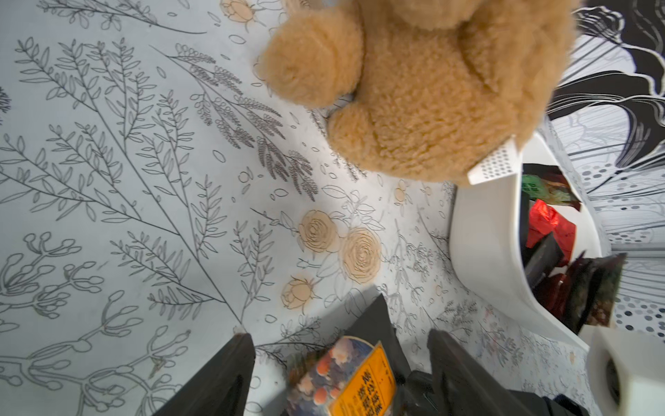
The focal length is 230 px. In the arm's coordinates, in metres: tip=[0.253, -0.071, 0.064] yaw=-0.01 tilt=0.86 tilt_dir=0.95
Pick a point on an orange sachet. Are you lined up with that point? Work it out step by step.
Orange sachet: at (355, 378)
Where the gripper would land if lowered vertically: (285, 316)
Offset right in the image ≈ 0.038 m
Offset up in the image ≈ -0.035 m
Image right, in the arm's axes = (cos(yaw), sin(yaw)) = (cos(-0.01), sin(-0.01)) = (1.000, -0.010)
Image up, in the arm's axes = (-sin(yaw), cos(yaw)) = (0.010, 1.000)
Move = offset right * image right + offset up * image up = 0.038 * (1.000, -0.010) + (-0.035) * (0.010, 1.000) = (0.038, -0.035) m
New position = tip + move = (0.253, -0.071) + (0.038, -0.035) = (0.291, -0.106) m
Length of the move = sqrt(0.038^2 + (-0.035)^2) = 0.052 m
Lined up (within 0.02 m)? 0.052 >= 0.02, so no
